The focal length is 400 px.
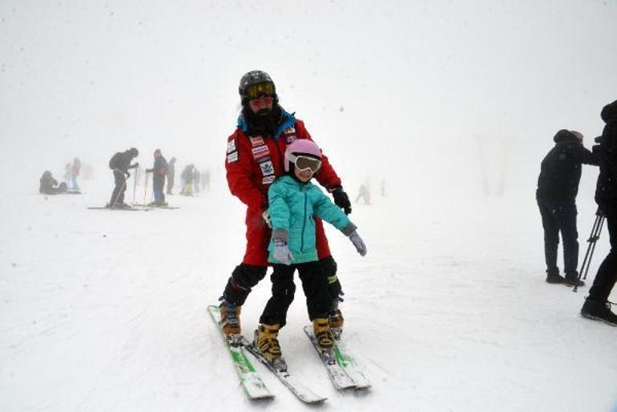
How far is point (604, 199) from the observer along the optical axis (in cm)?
378

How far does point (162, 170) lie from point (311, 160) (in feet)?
40.4

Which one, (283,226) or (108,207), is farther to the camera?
(108,207)

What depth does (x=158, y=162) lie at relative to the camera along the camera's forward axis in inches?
559

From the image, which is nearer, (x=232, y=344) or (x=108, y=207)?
(x=232, y=344)

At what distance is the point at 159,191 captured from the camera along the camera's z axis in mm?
14445

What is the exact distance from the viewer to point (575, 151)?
5.03 metres

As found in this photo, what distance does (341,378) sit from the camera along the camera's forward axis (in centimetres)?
264

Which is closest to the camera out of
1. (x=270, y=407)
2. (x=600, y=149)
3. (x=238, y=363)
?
(x=270, y=407)

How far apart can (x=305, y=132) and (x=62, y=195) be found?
17174 millimetres

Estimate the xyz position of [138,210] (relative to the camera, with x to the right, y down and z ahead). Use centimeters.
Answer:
(-537, 14, 1267)

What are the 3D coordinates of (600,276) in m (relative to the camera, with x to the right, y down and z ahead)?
(2.74, 0.66, 3.77)

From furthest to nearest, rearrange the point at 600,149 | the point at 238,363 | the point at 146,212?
the point at 146,212
the point at 600,149
the point at 238,363

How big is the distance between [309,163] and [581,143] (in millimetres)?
4142

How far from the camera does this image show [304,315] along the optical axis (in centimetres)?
408

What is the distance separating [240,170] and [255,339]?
53.6 inches

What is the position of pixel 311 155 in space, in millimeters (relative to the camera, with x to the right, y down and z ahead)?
(20, -363, 2908)

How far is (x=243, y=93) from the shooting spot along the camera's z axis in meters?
3.06

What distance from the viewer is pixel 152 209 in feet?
43.7

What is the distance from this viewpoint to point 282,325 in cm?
307

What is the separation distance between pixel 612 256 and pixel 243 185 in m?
3.44

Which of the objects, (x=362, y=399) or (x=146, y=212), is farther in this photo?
(x=146, y=212)

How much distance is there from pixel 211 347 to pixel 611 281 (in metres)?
3.64
